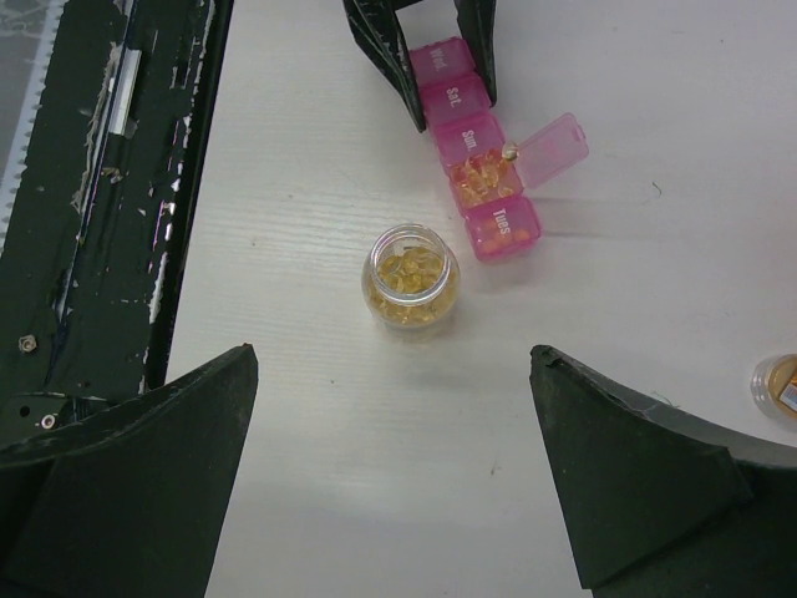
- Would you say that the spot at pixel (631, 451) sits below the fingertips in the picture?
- Yes.
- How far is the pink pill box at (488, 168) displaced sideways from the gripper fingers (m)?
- My estimate is 0.055 metres to the right.
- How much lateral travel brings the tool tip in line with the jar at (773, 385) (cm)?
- 21.7 centimetres to the right or so.
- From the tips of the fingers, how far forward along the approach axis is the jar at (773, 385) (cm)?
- Looks like 5.3 centimetres.
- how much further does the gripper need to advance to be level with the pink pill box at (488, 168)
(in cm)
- 15.7 centimetres along the approach axis.
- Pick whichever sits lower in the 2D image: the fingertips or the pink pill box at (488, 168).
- In the 2D image, the fingertips appear lower than the pink pill box at (488, 168).
